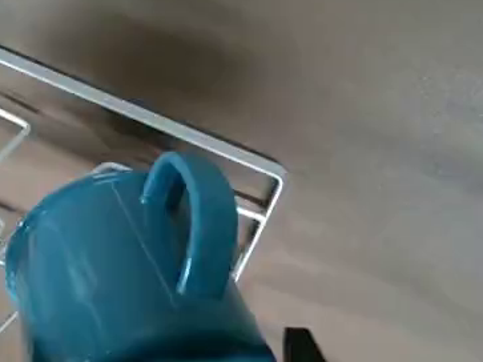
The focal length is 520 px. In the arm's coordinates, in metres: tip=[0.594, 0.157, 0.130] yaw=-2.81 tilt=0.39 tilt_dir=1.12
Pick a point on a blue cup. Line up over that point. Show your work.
Blue cup: pixel (139, 329)
Spot straight below the gripper: (140, 337)
Gap right in the image ≈ 0.010 m
Gap up in the image ≈ 0.025 m
Image right, in the arm's axes = (cos(yaw), sin(yaw)) = (cos(-2.81), sin(-2.81)) = (-0.946, -0.326)
Image up, in the arm's axes = (-sin(yaw), cos(yaw)) = (0.326, -0.946)
Move = gap right × image right + gap up × image up = 0.010 × (-0.946, -0.326) + 0.025 × (0.326, -0.946) = (-0.001, -0.027) m
Goal = tip + move = (0.594, 0.157) + (-0.001, -0.027) = (0.593, 0.130) m
Length of the move = √((-0.001)² + (-0.027)²) = 0.027 m
Already lined up (within 0.02 m)? 0.027 ≥ 0.02, so no
